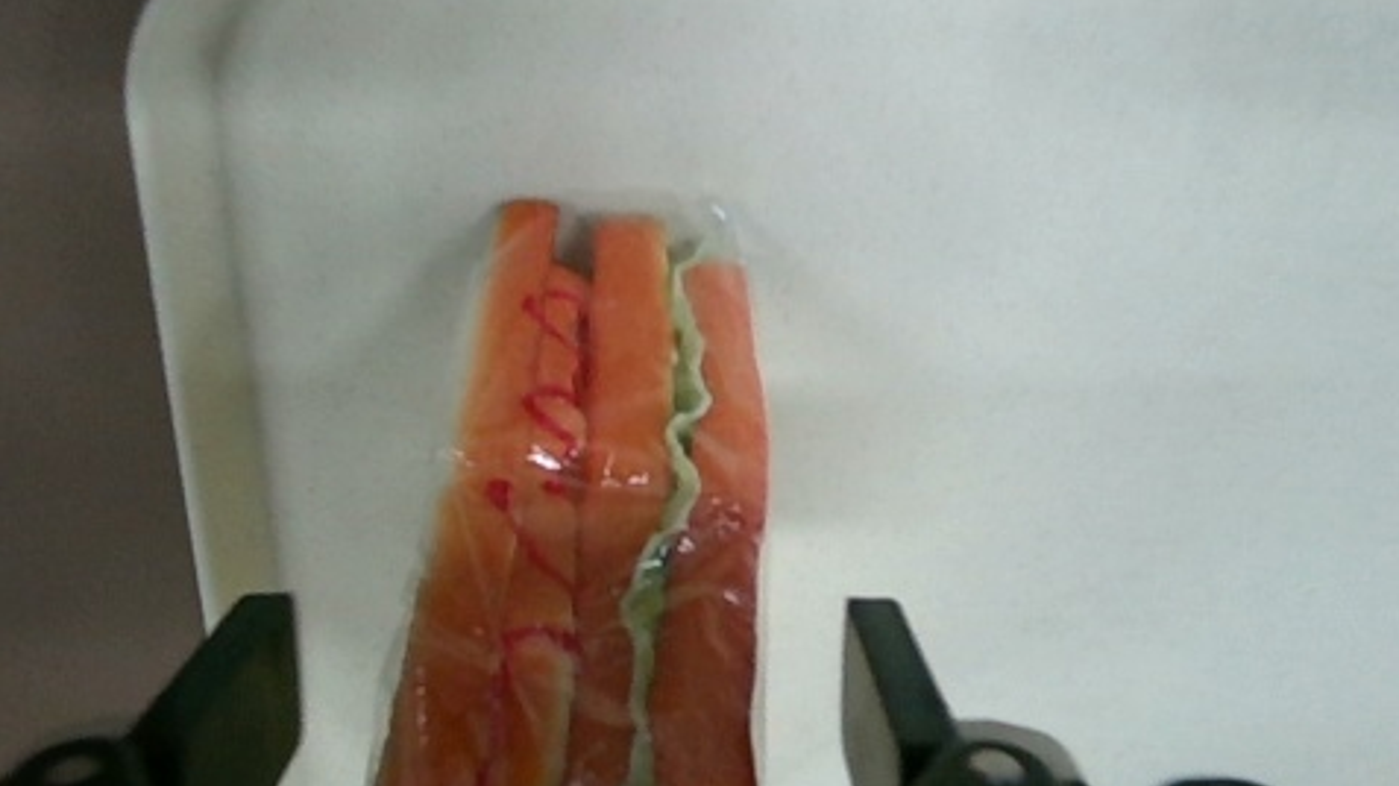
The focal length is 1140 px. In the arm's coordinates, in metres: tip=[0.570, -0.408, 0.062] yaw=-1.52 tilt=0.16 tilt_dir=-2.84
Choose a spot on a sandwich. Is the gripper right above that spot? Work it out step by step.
Sandwich: pixel (579, 573)
Spot straight below the gripper: (577, 631)
Gap right in the picture ≈ 0.001 m
Gap up in the picture ≈ 0.018 m
Picture right, in the arm's axes = (cos(yaw), sin(yaw)) = (cos(-1.52), sin(-1.52)) = (0.051, -0.999)
Picture up, in the arm's axes = (-sin(yaw), cos(yaw)) = (0.999, 0.051)
Move = gap right * picture right + gap up * picture up = 0.001 * (0.051, -0.999) + 0.018 * (0.999, 0.051) = (0.018, 0.000) m
Goal = tip + move = (0.570, -0.408) + (0.018, 0.000) = (0.588, -0.408) m
Distance to move = sqrt(0.018^2 + 0.000^2) = 0.018 m
Lined up (within 0.02 m)? 0.018 < 0.02, so yes
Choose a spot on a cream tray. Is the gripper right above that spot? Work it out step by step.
Cream tray: pixel (1124, 285)
Spot straight below the gripper: (577, 631)
Gap right in the picture ≈ 0.102 m
Gap up in the picture ≈ 0.030 m
Picture right, in the arm's axes = (cos(yaw), sin(yaw)) = (cos(-1.52), sin(-1.52)) = (0.051, -0.999)
Picture up, in the arm's axes = (-sin(yaw), cos(yaw)) = (0.999, 0.051)
Move = gap right * picture right + gap up * picture up = 0.102 * (0.051, -0.999) + 0.030 * (0.999, 0.051) = (0.035, -0.100) m
Goal = tip + move = (0.570, -0.408) + (0.035, -0.100) = (0.605, -0.508) m
Distance to move = sqrt(0.035^2 + (-0.100)^2) = 0.106 m
Lined up (within 0.02 m)? 0.106 >= 0.02, so no
